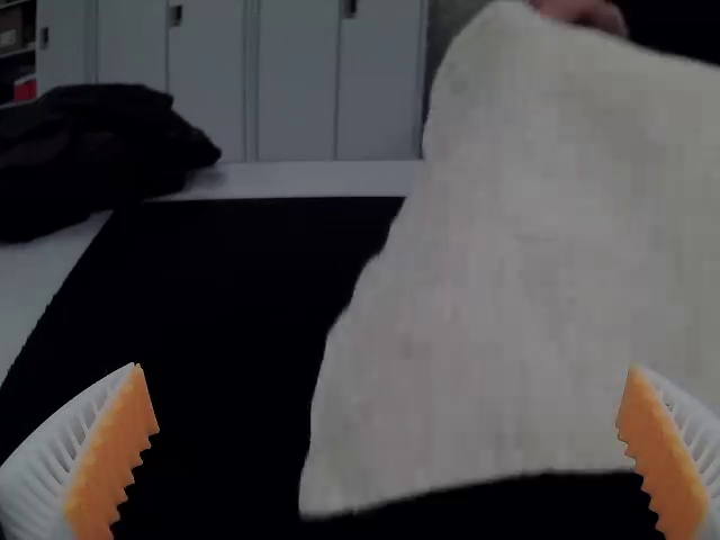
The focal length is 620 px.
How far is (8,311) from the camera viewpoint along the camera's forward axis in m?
0.552

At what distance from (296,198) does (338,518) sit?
58.9cm

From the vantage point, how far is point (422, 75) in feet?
11.326

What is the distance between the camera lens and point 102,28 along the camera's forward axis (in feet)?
10.057

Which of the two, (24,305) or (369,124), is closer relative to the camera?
(24,305)

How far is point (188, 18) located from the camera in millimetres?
3128

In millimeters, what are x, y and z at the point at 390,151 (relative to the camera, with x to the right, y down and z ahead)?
(-10, -779, 3669)

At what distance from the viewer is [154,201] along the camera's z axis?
89.3 centimetres

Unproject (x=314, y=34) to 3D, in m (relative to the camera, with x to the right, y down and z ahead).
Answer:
(-0.448, -1.414, 3.281)

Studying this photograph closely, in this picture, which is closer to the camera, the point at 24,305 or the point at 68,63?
the point at 24,305

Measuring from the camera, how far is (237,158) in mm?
3604

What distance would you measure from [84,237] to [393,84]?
295.1 centimetres

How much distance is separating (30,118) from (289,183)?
0.466 meters

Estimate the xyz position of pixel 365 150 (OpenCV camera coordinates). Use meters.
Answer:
(-0.165, -0.784, 3.656)

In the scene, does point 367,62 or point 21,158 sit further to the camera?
point 367,62

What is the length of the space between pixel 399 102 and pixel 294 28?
77.6 cm

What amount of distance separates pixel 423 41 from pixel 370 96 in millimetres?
457

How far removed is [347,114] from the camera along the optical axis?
11.590 feet

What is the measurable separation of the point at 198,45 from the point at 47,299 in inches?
120.98

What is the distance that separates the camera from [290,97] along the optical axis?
3.450 meters

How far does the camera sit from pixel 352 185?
988 mm
